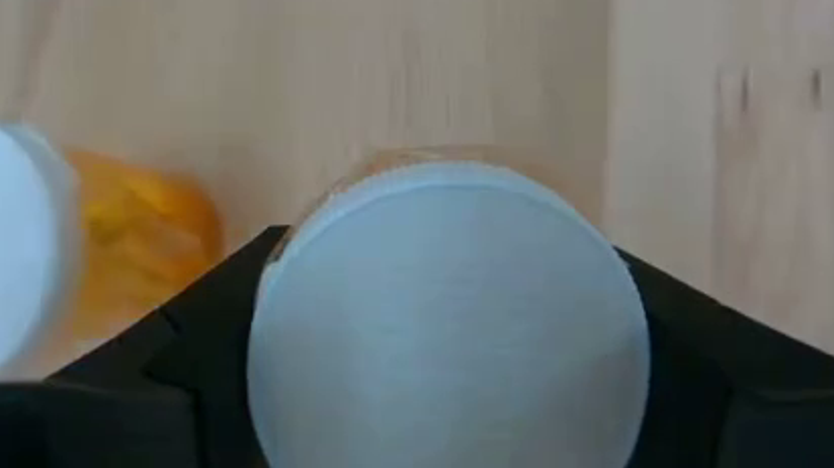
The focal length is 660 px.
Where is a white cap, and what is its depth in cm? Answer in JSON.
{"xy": [450, 339], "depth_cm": 7.4}
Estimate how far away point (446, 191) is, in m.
0.07
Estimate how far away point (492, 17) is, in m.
0.16
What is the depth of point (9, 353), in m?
0.10
